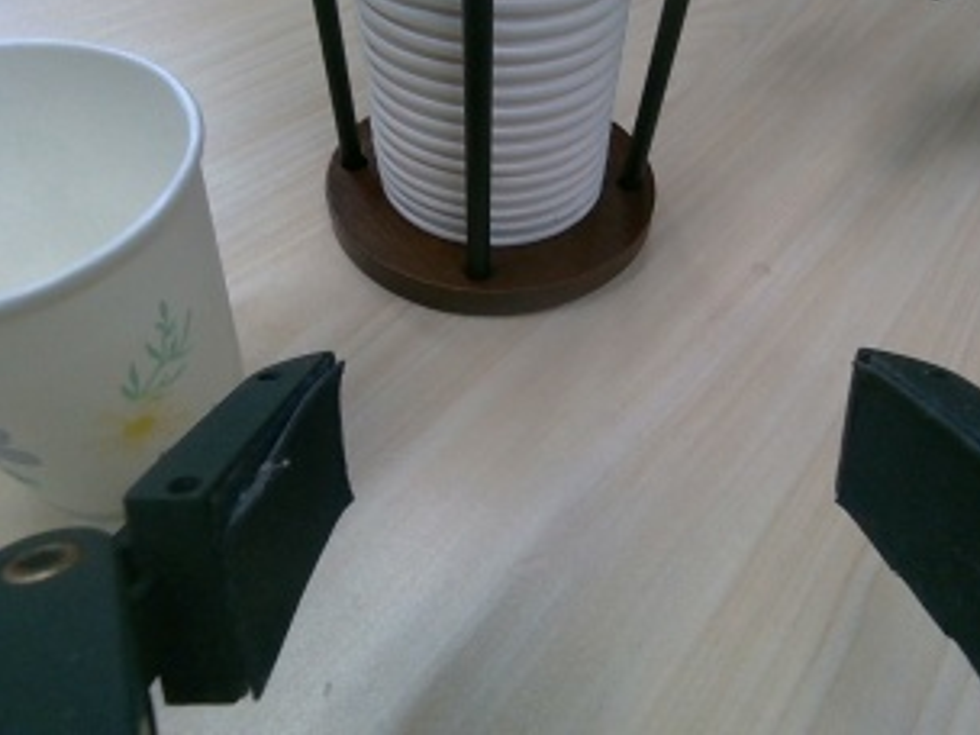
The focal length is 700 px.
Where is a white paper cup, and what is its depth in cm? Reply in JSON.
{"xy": [40, 327], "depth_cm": 10.4}
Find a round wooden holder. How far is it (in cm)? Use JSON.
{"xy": [546, 272], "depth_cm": 20.4}
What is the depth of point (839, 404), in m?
0.20
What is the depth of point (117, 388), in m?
0.12
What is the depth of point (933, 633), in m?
0.16
